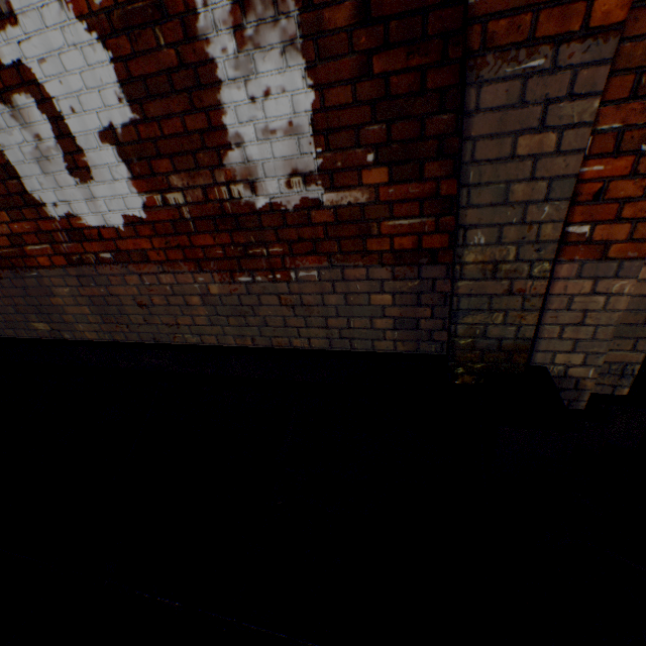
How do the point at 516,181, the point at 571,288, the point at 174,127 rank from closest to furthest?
the point at 516,181
the point at 571,288
the point at 174,127

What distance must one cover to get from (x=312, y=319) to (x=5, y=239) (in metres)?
2.57

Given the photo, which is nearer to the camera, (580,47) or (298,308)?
(580,47)

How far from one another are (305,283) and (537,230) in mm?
1292

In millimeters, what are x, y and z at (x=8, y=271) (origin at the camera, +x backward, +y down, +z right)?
(-2785, -448, -2711)

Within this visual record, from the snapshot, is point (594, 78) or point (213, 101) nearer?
point (594, 78)

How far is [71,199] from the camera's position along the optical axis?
222cm

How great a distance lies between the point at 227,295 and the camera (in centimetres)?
235

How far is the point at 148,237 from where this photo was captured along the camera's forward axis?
2.24 m

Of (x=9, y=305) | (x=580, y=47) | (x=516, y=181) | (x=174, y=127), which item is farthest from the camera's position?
(x=9, y=305)

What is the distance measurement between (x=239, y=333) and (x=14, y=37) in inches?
81.2

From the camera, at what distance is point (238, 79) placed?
1593mm

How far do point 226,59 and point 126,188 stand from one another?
1.03 metres

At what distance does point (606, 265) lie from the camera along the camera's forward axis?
156 centimetres

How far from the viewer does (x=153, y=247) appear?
228 cm

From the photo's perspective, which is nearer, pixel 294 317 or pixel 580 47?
pixel 580 47

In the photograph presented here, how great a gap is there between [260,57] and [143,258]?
1530 mm

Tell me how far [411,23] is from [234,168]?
106cm

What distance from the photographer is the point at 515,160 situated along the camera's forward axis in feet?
4.41

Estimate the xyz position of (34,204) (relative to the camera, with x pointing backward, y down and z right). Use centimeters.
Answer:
(-232, -85, -207)

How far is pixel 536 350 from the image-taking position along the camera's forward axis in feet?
6.23

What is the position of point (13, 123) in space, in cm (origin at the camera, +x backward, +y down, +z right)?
(-201, -124, -193)

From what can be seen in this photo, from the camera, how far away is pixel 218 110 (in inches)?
66.6
